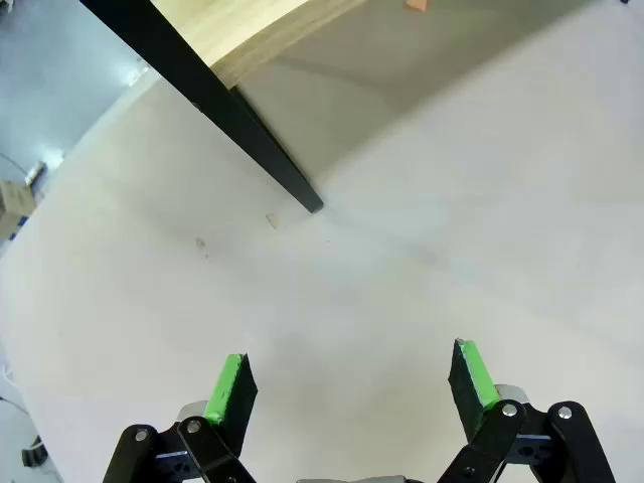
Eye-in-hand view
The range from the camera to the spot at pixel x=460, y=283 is 23 centimeters.
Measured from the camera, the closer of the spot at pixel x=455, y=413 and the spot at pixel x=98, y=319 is the spot at pixel x=455, y=413.
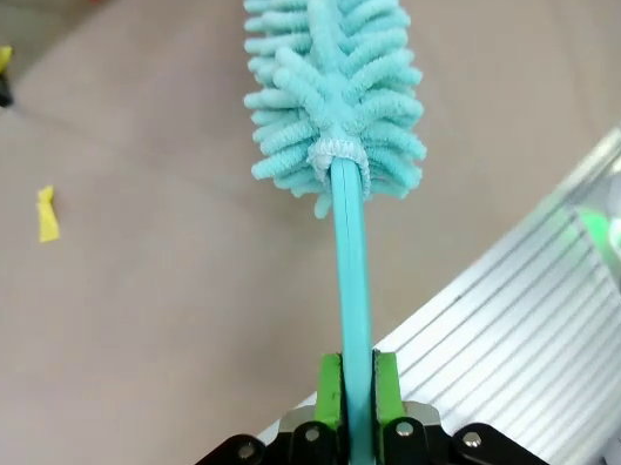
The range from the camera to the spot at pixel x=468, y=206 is 38 centimeters.
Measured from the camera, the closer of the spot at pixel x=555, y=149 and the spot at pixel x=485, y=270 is the spot at pixel x=555, y=149.
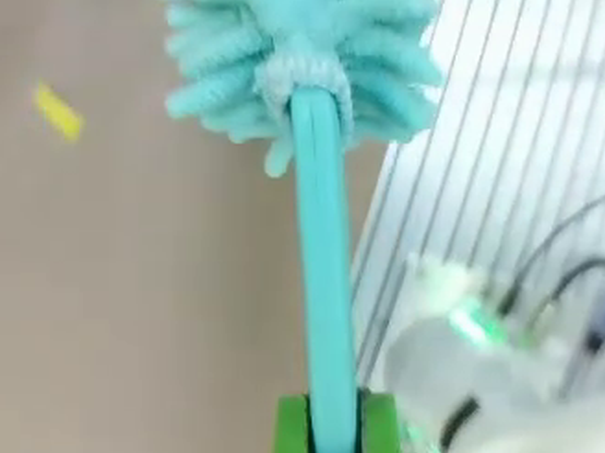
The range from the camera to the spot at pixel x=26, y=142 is 52 centimeters.
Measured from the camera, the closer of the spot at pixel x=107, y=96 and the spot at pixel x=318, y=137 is the spot at pixel x=318, y=137.
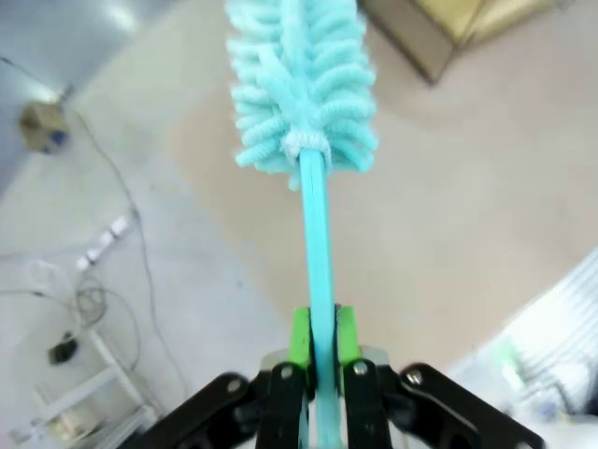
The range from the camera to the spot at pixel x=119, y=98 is 147 centimeters.
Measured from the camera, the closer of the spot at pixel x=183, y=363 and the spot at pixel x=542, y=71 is the spot at pixel x=542, y=71.
